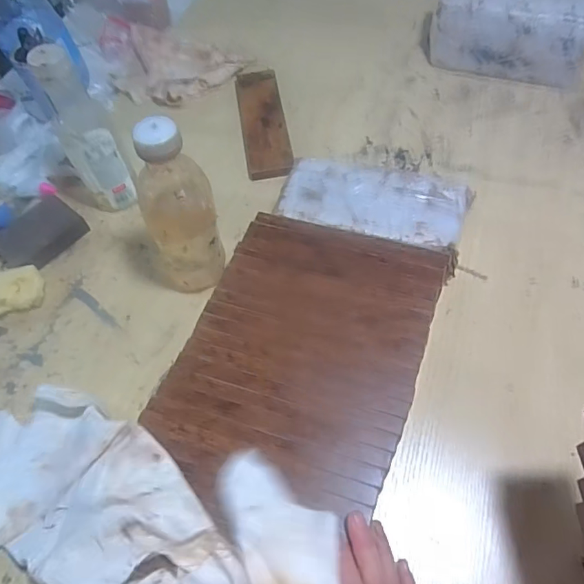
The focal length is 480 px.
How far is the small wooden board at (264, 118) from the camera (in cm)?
70.0
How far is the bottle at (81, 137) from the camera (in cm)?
56.5
